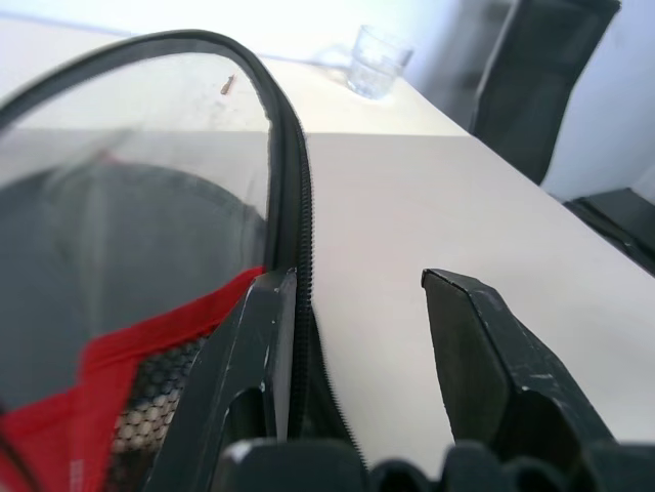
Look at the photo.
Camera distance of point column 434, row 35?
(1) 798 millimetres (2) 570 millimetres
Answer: (1)
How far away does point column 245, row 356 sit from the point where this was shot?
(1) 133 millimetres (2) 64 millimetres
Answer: (2)
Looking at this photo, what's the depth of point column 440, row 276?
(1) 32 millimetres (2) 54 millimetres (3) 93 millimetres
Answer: (3)
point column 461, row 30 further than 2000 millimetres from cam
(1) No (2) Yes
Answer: (1)
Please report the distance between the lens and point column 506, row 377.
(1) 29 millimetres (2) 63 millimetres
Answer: (2)
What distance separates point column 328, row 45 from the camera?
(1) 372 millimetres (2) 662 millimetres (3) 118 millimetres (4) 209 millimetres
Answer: (2)
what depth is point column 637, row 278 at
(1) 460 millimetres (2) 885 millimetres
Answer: (1)
